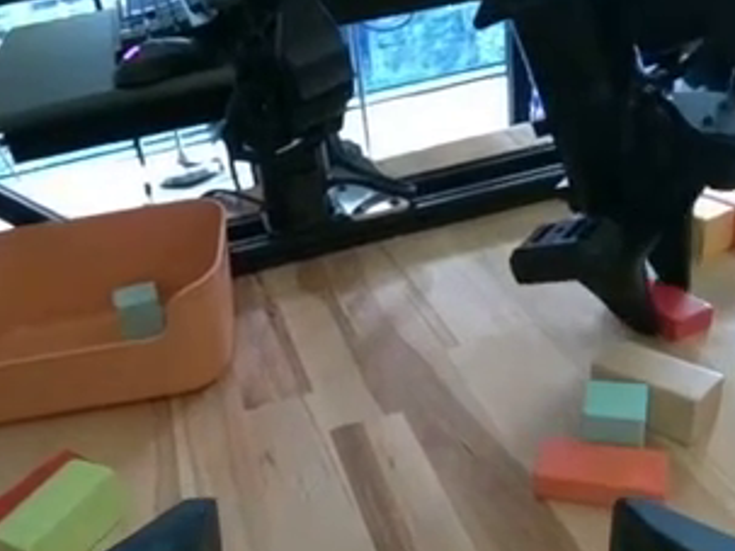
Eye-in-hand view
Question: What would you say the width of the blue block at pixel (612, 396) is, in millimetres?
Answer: 30

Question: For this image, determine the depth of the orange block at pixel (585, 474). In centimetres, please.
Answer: 37.7

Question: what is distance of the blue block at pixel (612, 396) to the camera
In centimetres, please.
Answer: 39.5

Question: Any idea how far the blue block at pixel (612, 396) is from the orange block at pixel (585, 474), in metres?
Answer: 0.045

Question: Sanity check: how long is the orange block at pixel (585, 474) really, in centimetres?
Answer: 6.1

